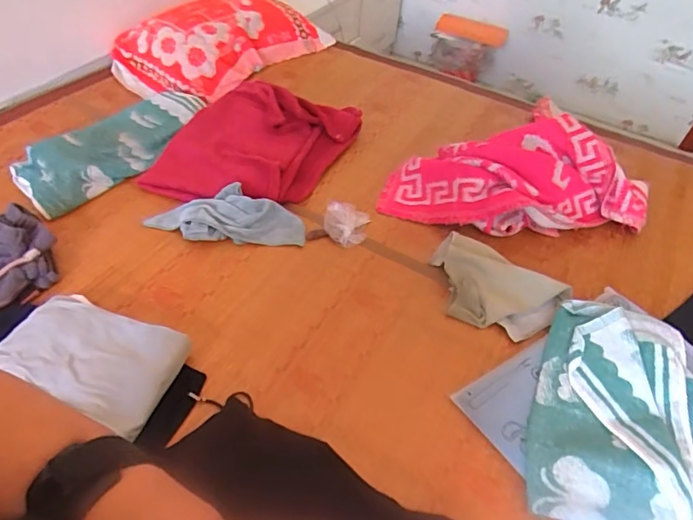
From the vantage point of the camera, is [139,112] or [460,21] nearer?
[139,112]

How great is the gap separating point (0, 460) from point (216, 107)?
1066mm

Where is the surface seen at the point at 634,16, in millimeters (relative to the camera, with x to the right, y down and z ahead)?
(1053, -892, 1797)

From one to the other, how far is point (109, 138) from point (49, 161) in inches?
5.31

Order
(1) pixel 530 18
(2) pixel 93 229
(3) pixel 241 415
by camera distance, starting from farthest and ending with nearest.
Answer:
(1) pixel 530 18
(2) pixel 93 229
(3) pixel 241 415

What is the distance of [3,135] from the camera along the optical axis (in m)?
1.126

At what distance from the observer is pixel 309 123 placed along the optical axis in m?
1.159

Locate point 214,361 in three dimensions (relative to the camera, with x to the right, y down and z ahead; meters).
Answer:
(-0.215, 0.165, 0.796)

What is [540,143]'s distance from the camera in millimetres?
1025

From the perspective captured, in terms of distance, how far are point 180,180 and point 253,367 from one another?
475 millimetres

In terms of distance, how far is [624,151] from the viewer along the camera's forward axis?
1242 millimetres

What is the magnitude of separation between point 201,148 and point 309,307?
48.1 centimetres

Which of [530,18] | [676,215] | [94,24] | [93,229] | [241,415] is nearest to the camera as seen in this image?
[241,415]

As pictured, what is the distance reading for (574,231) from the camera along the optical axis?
103.3cm

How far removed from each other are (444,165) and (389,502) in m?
0.665

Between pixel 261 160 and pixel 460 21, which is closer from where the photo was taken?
pixel 261 160

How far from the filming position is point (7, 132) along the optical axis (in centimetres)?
113.4

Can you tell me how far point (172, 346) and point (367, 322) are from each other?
0.323 meters

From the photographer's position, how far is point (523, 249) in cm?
100.6

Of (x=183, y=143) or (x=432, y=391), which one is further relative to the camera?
(x=183, y=143)

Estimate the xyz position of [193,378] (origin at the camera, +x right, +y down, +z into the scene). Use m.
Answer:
(-0.240, 0.185, 0.767)

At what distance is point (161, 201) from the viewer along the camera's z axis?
1.032 meters

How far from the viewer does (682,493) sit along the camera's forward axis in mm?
617
